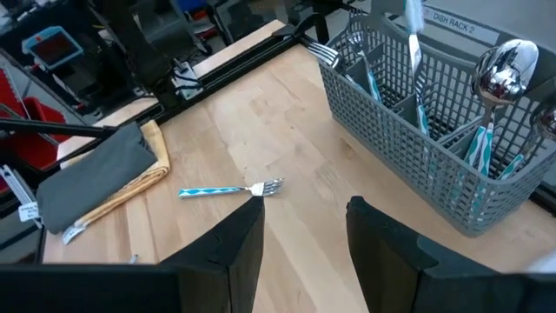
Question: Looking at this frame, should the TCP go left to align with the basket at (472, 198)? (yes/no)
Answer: No

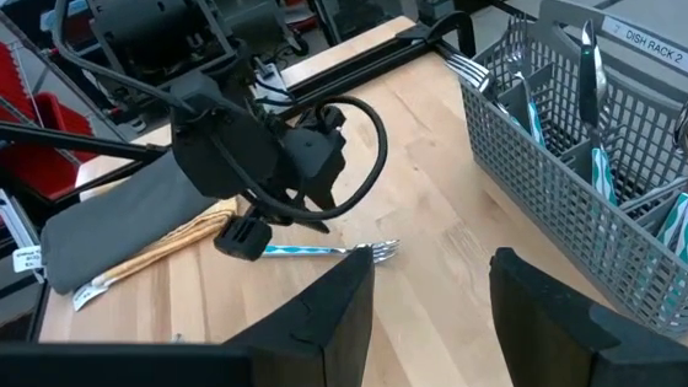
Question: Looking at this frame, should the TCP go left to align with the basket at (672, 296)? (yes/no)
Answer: No

